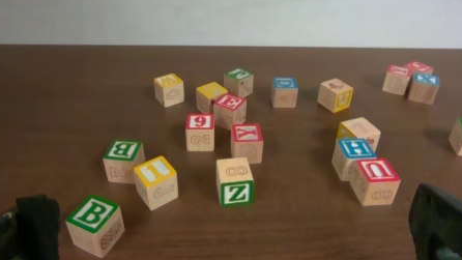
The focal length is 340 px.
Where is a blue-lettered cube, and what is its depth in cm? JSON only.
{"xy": [353, 149], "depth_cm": 33.0}
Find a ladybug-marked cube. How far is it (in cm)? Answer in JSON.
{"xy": [95, 226], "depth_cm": 25.1}
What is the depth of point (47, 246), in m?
0.086
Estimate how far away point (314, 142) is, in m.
0.389
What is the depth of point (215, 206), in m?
0.307
